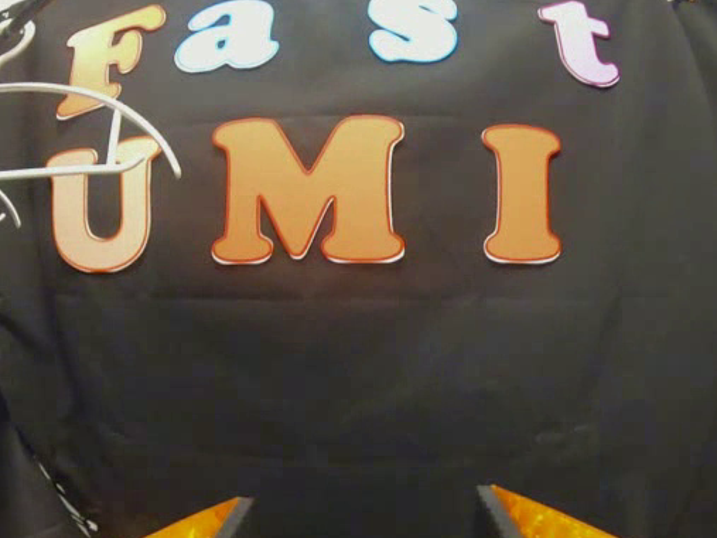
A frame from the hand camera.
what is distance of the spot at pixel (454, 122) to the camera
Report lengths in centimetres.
Approximately 86.6 cm

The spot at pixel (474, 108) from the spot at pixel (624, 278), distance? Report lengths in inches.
Approximately 20.0 in

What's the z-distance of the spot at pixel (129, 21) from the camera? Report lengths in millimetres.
Approximately 875 mm

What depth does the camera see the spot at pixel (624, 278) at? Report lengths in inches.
Approximately 33.1 in

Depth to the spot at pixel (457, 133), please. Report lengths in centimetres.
Approximately 86.5 cm

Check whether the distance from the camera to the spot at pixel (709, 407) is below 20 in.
No

